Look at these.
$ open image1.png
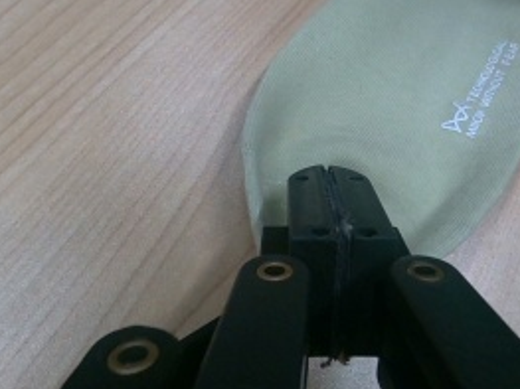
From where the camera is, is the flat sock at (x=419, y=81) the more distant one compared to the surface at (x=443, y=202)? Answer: yes
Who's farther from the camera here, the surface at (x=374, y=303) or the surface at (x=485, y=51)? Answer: the surface at (x=485, y=51)
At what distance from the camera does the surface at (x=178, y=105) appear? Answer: approx. 12.6 centimetres
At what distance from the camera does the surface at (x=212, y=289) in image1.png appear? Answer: approx. 10.6 centimetres
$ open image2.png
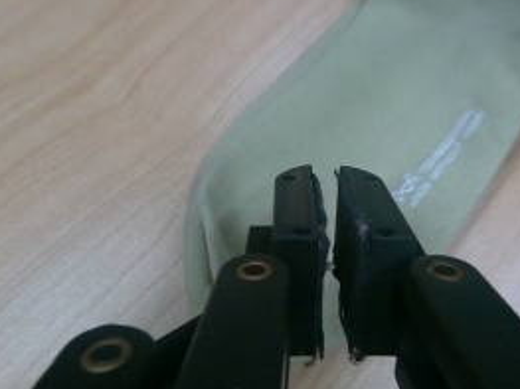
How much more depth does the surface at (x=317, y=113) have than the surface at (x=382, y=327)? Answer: approx. 8.2 centimetres
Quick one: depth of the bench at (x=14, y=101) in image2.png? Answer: approx. 17.1 centimetres
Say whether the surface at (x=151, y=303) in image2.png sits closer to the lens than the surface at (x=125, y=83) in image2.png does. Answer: yes
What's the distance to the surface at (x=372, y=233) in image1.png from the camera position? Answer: approx. 7.7 centimetres
